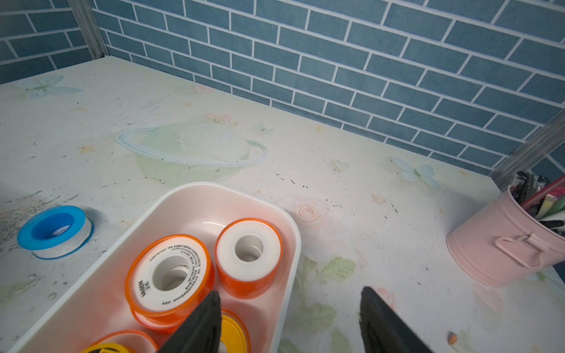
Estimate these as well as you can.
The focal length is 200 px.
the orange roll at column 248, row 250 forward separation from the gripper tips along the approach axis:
12.1 cm
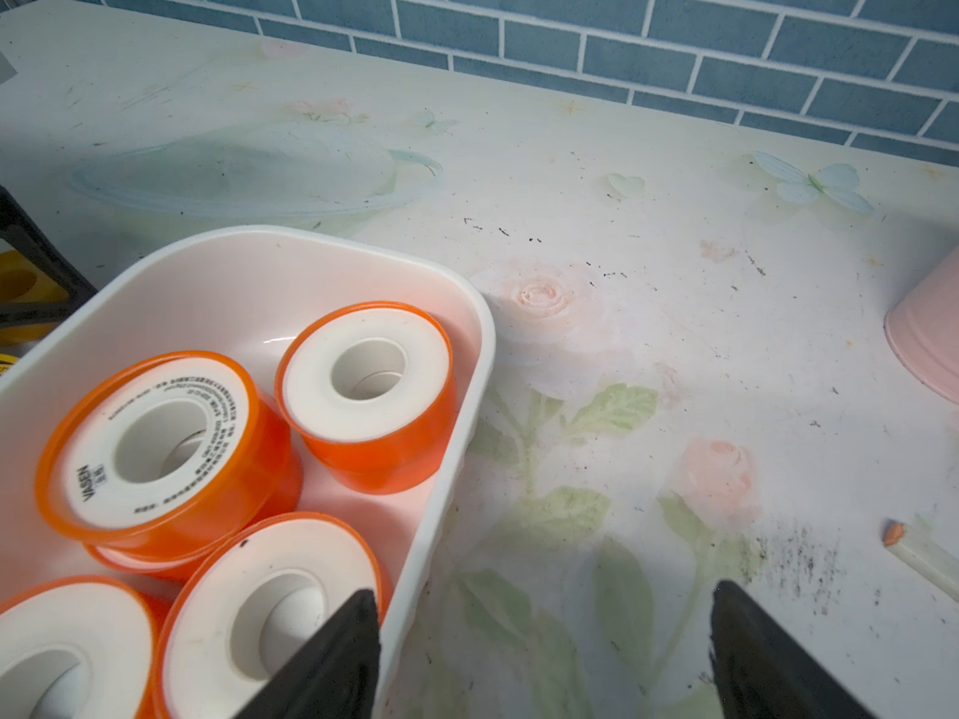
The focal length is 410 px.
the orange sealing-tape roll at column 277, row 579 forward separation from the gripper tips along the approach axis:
4.3 cm
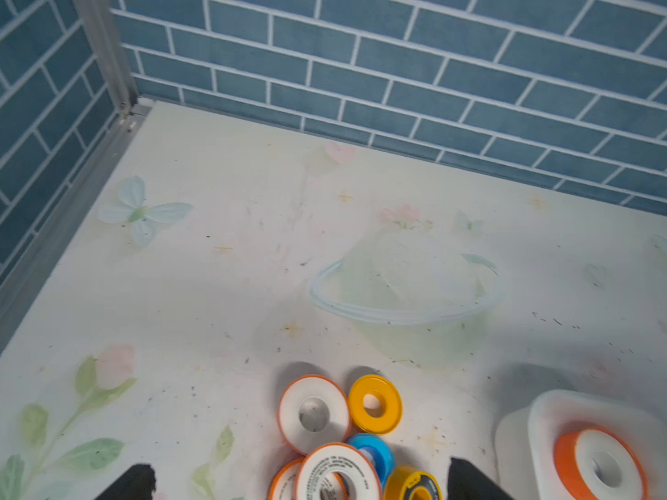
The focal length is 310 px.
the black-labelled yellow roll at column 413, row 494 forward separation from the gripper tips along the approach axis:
10.6 cm
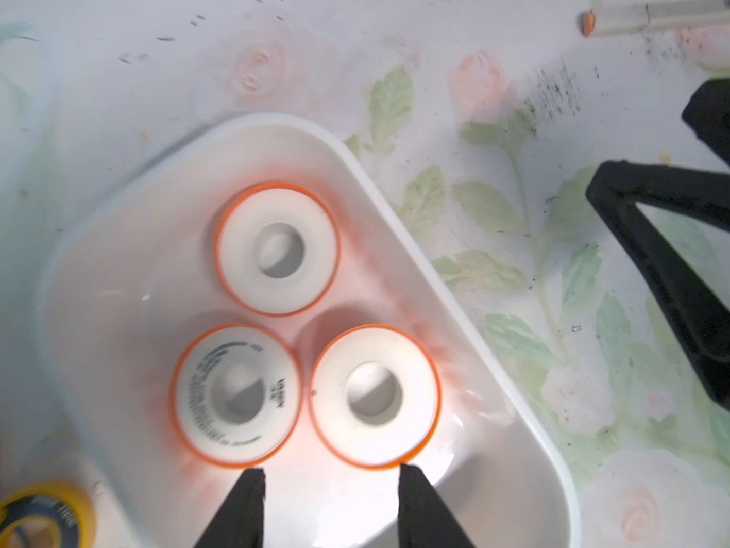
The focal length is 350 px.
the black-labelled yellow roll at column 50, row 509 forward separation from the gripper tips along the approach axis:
4.9 cm
